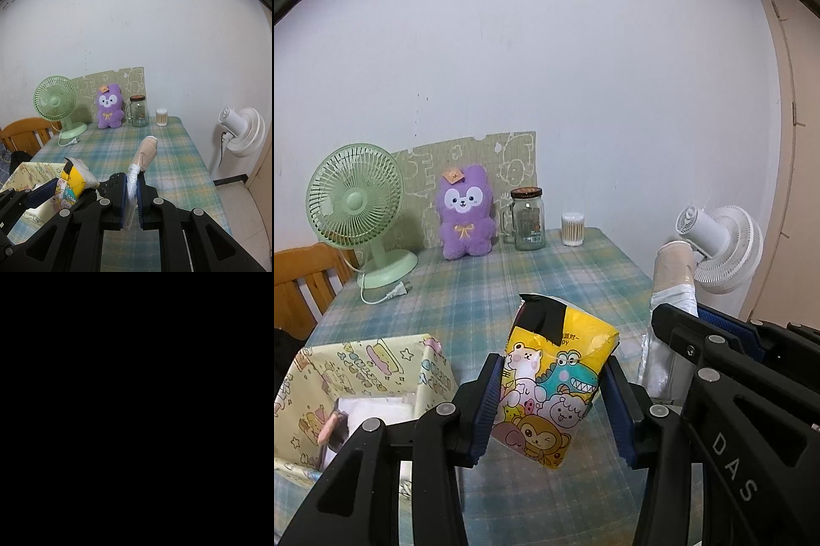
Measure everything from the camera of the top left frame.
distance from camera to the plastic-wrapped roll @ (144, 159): 11.5 centimetres
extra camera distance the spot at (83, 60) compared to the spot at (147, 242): 37.9 centimetres
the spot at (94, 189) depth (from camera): 12.0 centimetres
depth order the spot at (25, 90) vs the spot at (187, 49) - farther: the spot at (25, 90)
